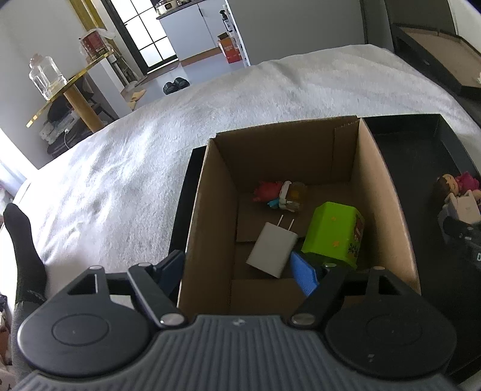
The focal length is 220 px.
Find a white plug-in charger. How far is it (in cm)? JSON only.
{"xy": [274, 244], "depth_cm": 19.8}
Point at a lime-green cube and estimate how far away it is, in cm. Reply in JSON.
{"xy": [336, 227], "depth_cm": 16.3}
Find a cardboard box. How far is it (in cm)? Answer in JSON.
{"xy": [334, 155], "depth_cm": 20.5}
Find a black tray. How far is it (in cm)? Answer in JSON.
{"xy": [421, 144], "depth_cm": 22.8}
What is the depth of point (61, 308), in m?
0.051
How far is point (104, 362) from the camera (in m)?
0.037
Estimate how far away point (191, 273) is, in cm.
13.8
